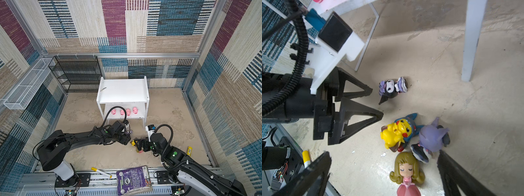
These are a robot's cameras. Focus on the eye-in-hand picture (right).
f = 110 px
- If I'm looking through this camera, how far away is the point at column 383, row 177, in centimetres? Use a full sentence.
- In this image, the depth of the point at column 383, row 177 is roughly 20.2 centimetres.
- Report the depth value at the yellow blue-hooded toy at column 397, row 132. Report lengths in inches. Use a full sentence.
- The yellow blue-hooded toy at column 397, row 132 appears at a camera distance of 6.9 inches.
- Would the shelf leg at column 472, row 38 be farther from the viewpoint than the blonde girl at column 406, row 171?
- no
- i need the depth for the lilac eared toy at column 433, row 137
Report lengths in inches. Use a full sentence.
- Relative to the camera, the lilac eared toy at column 433, row 137 sits at a depth of 6.0 inches.
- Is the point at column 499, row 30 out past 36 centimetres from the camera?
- no
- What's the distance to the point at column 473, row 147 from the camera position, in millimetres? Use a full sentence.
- From the lens, the point at column 473, row 147 is about 163 millimetres away.
